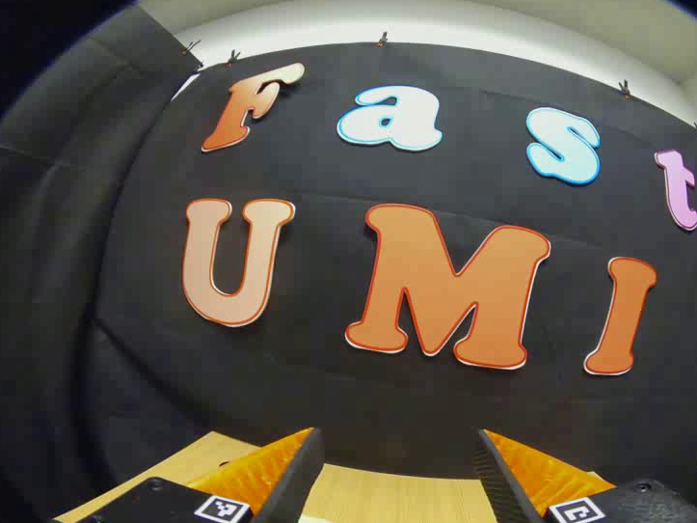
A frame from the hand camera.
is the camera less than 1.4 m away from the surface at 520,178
Yes.
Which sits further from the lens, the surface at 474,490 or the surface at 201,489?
surface at 474,490
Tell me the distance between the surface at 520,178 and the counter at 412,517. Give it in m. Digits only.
0.926
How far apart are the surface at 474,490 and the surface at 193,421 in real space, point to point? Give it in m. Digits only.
0.855
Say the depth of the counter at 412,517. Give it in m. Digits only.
0.459
